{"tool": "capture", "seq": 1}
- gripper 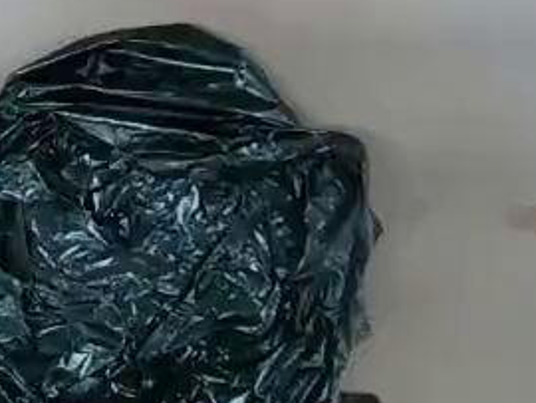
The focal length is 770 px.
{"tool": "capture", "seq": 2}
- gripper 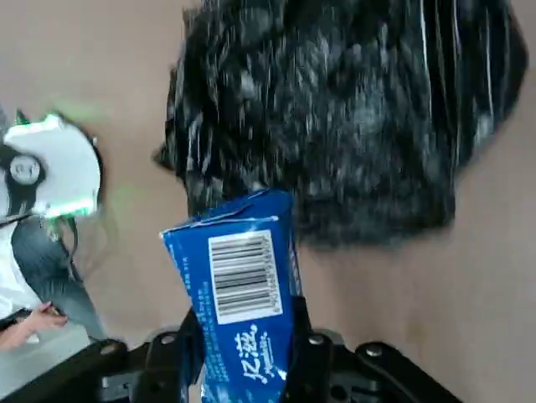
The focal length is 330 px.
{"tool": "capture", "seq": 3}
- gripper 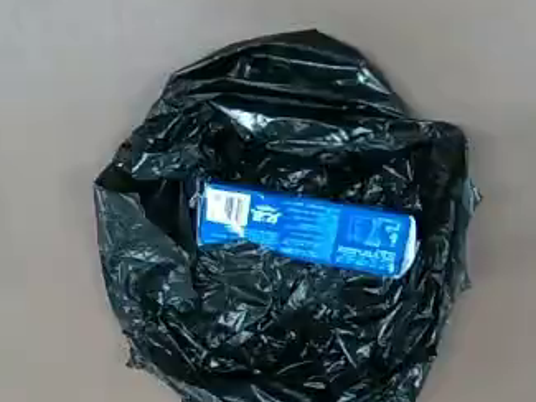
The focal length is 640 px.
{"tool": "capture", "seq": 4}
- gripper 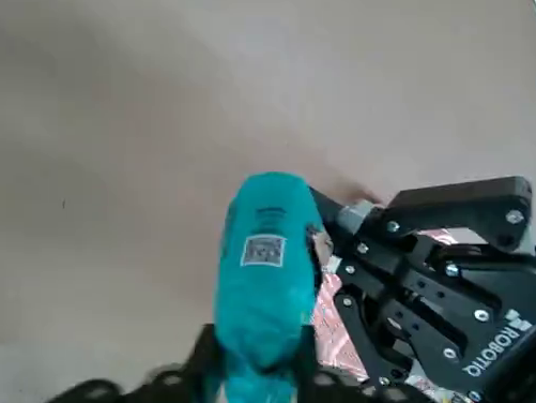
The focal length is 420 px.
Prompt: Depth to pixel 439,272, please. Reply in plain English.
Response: Roughly 18.5 centimeters.

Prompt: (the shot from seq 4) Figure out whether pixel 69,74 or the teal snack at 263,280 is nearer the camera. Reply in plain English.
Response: Should be the teal snack at 263,280.

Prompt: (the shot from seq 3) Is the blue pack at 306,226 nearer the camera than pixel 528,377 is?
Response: Yes.

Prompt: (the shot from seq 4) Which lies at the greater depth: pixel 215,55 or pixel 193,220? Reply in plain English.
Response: Pixel 193,220 is the farther one.

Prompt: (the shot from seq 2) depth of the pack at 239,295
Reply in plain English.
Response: Estimated at 12.2 centimeters.

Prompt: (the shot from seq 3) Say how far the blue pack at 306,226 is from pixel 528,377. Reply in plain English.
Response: The distance is about 29.1 centimeters.

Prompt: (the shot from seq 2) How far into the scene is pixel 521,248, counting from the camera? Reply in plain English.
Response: Roughly 31.6 centimeters from the viewpoint.

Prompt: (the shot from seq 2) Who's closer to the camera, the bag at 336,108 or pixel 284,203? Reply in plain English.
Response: I'd say pixel 284,203.

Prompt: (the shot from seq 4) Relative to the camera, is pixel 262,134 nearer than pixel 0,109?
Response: No.

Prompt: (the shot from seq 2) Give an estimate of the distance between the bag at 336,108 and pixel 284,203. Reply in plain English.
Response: Roughly 23.4 centimeters in a straight line.

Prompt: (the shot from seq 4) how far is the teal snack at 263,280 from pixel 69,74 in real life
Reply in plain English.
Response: It comes to 40.4 centimeters.

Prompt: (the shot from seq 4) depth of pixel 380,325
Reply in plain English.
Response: Roughly 20.7 centimeters from the viewpoint.

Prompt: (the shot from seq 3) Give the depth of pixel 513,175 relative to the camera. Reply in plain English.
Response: Depth: 57.5 centimeters.

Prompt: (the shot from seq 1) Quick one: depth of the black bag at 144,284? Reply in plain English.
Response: Maybe 57.3 centimeters.

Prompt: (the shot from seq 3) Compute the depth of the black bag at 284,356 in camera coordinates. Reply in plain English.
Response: Estimated at 61.7 centimeters.

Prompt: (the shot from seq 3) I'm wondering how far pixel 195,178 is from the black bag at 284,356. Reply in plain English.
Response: That's roughly 19.7 centimeters.

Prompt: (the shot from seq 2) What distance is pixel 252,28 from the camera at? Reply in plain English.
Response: Somewhere near 36.5 centimeters.

